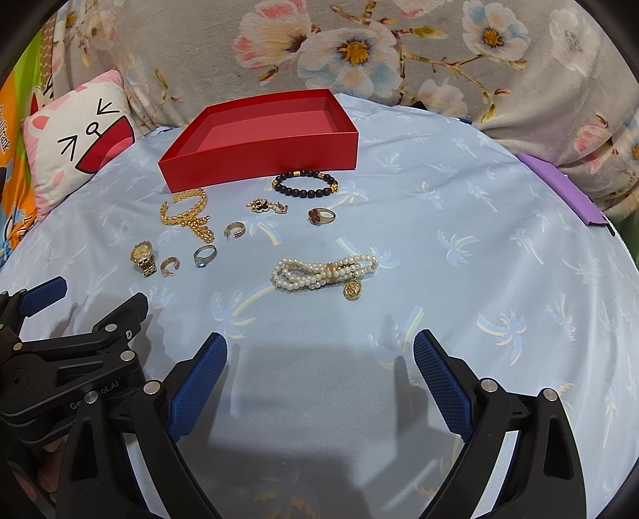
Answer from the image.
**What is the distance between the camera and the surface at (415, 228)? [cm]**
20.4

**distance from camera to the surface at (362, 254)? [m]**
0.184

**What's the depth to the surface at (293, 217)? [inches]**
8.6

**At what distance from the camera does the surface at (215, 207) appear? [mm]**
236

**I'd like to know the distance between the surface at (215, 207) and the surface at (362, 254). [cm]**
15.9

